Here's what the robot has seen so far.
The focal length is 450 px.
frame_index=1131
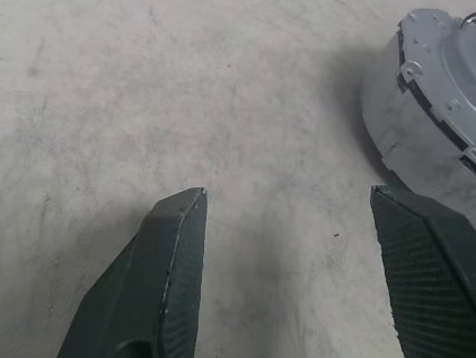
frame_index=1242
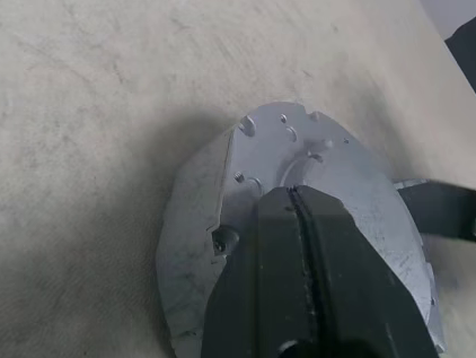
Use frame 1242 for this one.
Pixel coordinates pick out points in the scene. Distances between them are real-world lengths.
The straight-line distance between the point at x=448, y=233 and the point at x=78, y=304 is 0.157 m.
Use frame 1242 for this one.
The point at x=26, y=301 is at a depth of 0.090 m.
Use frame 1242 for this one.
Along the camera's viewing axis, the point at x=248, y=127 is 0.116 m out.
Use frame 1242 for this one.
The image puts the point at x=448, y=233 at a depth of 0.191 m.
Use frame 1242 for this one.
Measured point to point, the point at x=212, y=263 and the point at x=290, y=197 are 0.020 m apart.
